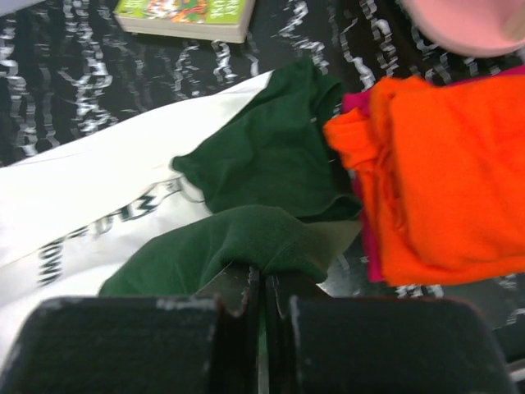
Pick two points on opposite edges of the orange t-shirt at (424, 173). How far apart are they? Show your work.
Physical size ≈ 21.8 cm
Opposite edges: (424, 81), (426, 283)
Size in the image = √((426 − 424)² + (283 − 81)²) = 202 px
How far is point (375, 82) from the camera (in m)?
0.445
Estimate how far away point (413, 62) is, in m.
0.447
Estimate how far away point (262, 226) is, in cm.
11.5
